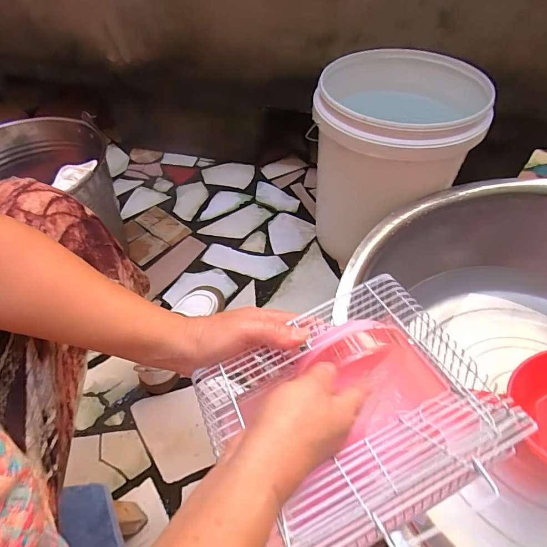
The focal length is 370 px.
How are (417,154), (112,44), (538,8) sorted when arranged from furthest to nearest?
(112,44) → (538,8) → (417,154)

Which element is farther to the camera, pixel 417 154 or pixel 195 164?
pixel 195 164

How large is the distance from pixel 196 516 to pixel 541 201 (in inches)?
30.11

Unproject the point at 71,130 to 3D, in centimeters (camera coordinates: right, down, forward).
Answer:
(-43.1, -30.5, 78.9)

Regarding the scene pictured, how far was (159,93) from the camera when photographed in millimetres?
1043

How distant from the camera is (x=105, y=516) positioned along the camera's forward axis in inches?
17.41

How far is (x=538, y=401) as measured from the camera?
2.020 feet

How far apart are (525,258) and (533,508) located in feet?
1.473

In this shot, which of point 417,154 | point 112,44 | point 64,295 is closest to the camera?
point 64,295

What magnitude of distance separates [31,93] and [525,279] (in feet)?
5.385

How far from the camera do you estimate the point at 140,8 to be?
3.076ft

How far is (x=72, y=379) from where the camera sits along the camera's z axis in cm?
38.6

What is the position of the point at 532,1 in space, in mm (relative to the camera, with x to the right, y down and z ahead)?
(484, -506, 688)

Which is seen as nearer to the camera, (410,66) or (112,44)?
(410,66)

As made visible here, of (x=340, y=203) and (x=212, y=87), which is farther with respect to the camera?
(x=212, y=87)

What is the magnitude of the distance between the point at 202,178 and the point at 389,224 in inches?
26.43

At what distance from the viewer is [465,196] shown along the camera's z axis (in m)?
0.692

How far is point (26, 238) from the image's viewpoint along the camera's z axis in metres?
0.290

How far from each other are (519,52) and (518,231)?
37.0cm

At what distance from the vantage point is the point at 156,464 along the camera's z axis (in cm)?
62.5

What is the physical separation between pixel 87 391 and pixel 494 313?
81.1cm

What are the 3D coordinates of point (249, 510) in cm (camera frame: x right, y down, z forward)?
(-1.2, 12.5, 19.5)

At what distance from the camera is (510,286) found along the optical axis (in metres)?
0.769
